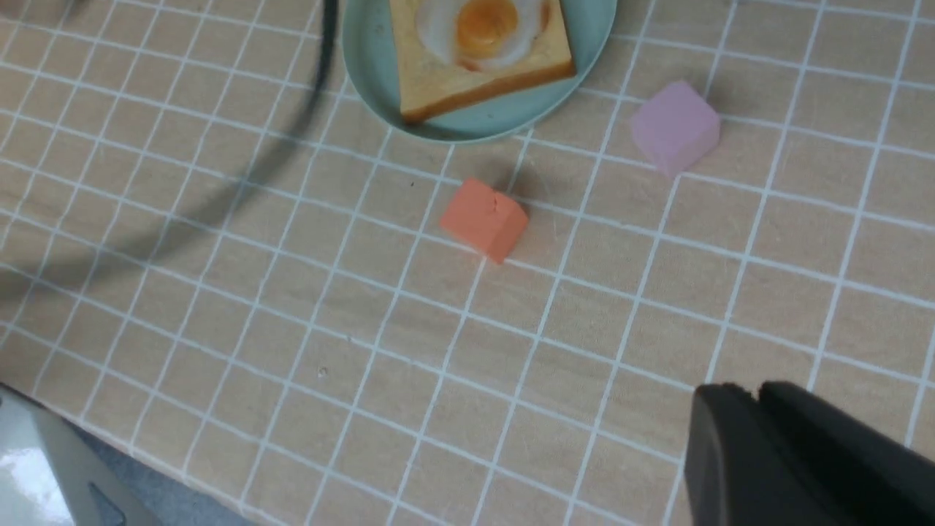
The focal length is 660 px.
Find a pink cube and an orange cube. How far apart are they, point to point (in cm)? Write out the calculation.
Pink cube: at (676, 123), depth ≈ 36.5 cm
Orange cube: at (485, 220), depth ≈ 38.4 cm
Difference in the image plane ≈ 11.7 cm
Depth difference = 38.4 - 36.5 = 1.9 cm
Straight-line distance = sqrt(difference in the image plane^2 + depth difference^2) = sqrt(11.7^2 + 1.9^2) = 11.9 cm
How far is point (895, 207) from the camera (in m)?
0.355
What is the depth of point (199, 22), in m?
0.533
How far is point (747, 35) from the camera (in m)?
0.401
